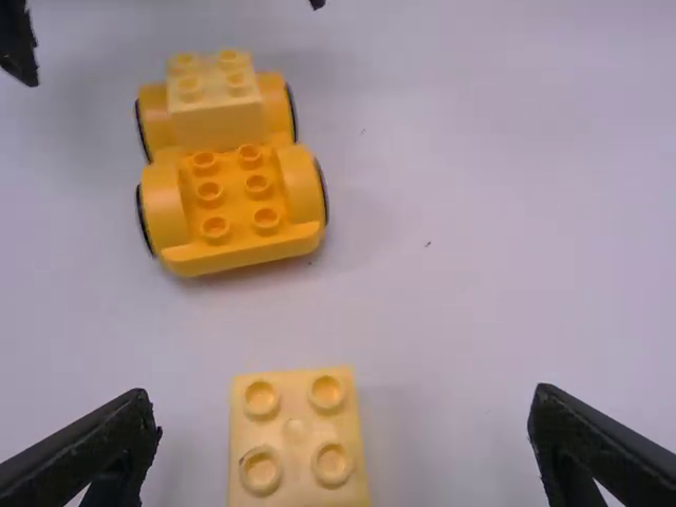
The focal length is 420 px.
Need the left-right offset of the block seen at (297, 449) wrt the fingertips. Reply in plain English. About 1.0 centimetres to the left, I think.
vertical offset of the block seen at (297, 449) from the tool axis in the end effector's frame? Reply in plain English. 0.8 centimetres down relative to the gripper axis.
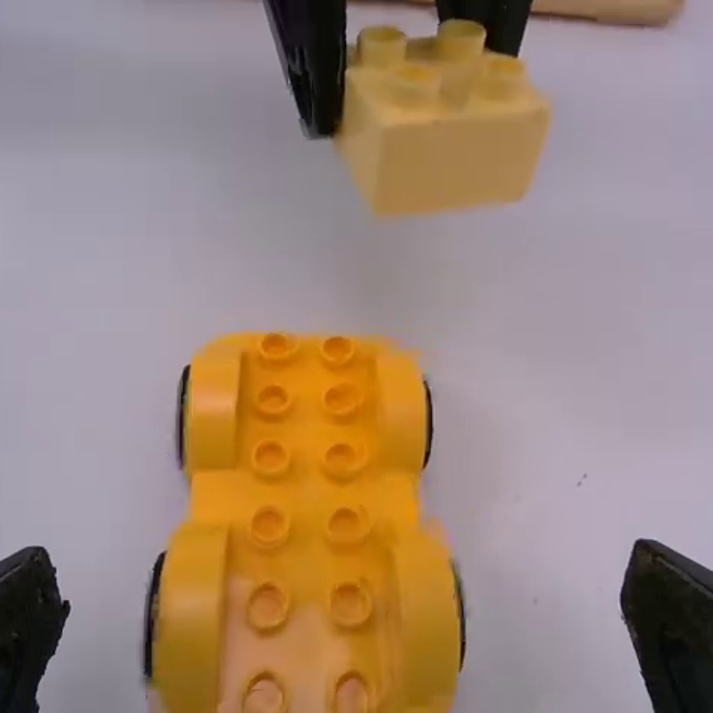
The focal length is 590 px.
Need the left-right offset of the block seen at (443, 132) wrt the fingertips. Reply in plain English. About 1.7 centimetres to the right, I think.
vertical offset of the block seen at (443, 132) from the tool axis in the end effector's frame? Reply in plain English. 6.5 centimetres up relative to the gripper axis.
